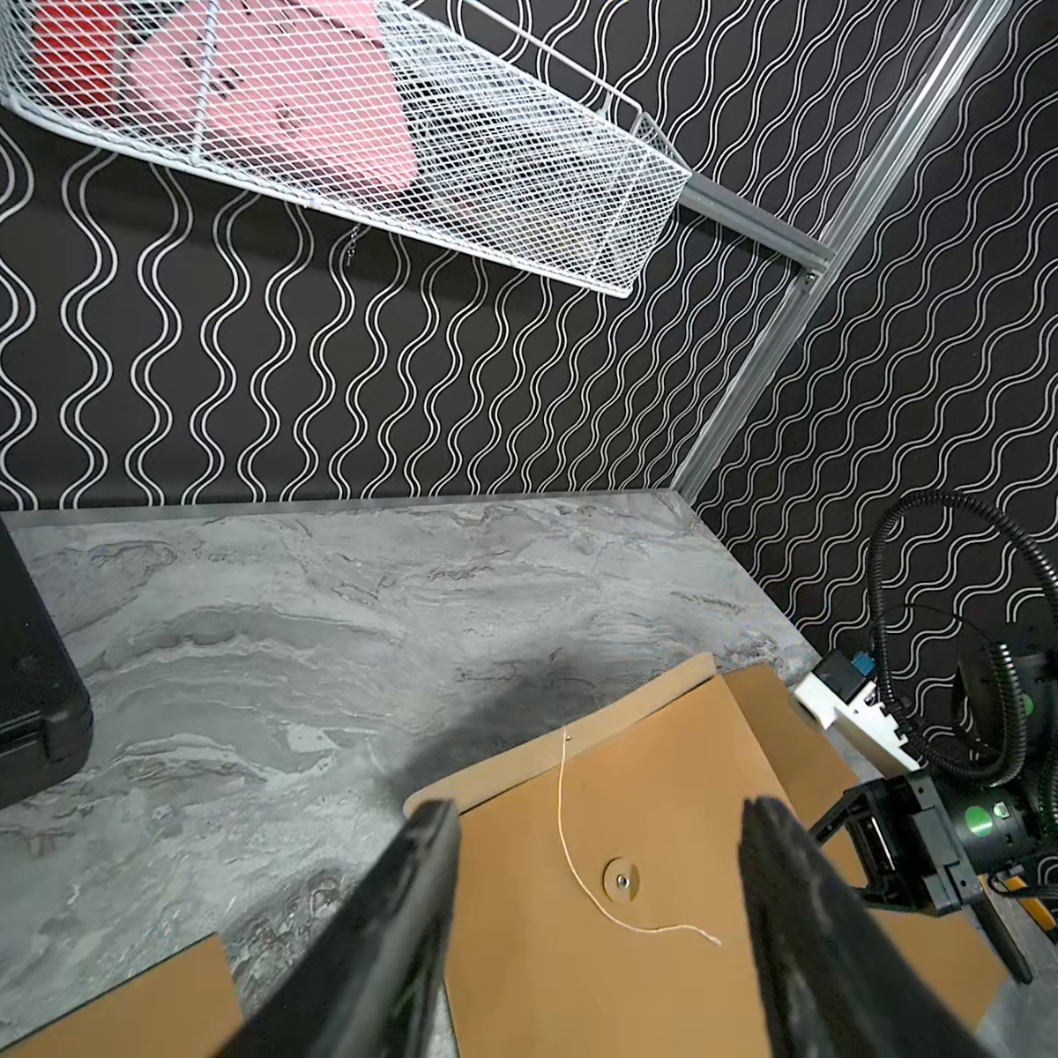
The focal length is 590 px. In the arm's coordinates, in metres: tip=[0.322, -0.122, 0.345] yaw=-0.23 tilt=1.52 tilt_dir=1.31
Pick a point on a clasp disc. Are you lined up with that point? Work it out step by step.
Clasp disc: at (623, 881)
Spot straight below the gripper: below the picture
Offset right in the picture ≈ 0.145 m
Offset up in the picture ≈ 0.159 m
Picture right, in the arm's axes = (cos(yaw), sin(yaw)) = (cos(-0.23), sin(-0.23)) = (0.974, -0.228)
Picture up, in the arm's axes = (-sin(yaw), cos(yaw)) = (0.228, 0.974)
Move = offset right · picture right + offset up · picture up = 0.145 · (0.974, -0.228) + 0.159 · (0.228, 0.974) = (0.177, 0.122) m
New position = tip + move = (0.322, -0.122) + (0.177, 0.122) = (0.499, 0.000) m
Length of the move = √(0.177² + 0.122²) = 0.215 m
Lined up (within 0.02 m)? 0.215 ≥ 0.02, so no
